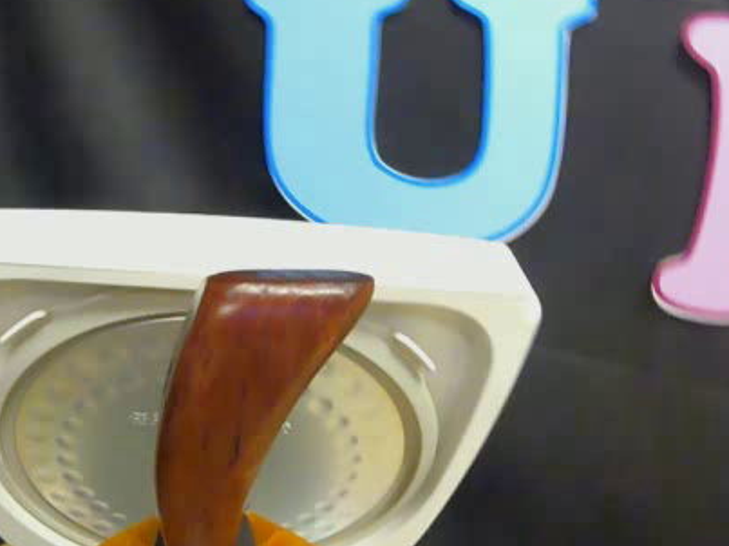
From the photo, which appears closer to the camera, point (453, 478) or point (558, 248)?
point (453, 478)

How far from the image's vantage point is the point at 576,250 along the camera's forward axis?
0.502 m

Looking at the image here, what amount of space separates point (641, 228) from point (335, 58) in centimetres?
32.7

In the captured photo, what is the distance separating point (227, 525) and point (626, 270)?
1.558 ft

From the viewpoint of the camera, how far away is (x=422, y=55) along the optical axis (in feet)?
1.609

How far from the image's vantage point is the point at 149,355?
0.177 meters

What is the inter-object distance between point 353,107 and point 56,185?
12.76 inches

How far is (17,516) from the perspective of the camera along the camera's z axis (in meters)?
0.197

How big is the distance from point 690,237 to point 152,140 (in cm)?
52.9

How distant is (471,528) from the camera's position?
22.94 inches

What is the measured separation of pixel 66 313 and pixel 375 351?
101 mm

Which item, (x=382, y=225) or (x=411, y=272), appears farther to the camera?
(x=382, y=225)

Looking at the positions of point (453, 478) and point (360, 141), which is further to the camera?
point (360, 141)

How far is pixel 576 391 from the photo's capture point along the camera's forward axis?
1.729ft

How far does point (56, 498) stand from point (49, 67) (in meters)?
0.511

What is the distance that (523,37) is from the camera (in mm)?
466

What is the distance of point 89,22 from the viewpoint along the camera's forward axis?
0.498 m

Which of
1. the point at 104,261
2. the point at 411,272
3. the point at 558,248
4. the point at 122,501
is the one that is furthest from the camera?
the point at 558,248

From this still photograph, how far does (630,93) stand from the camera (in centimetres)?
45.5

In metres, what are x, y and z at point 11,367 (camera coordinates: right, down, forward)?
(-0.118, 0.039, 0.169)

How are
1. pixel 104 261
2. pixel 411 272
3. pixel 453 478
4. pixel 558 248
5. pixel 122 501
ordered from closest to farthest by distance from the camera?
pixel 104 261
pixel 411 272
pixel 122 501
pixel 453 478
pixel 558 248

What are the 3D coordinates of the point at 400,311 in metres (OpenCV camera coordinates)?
(0.012, 0.014, 0.188)

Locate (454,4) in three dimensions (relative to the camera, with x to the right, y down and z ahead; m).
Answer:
(0.097, -0.269, 0.473)
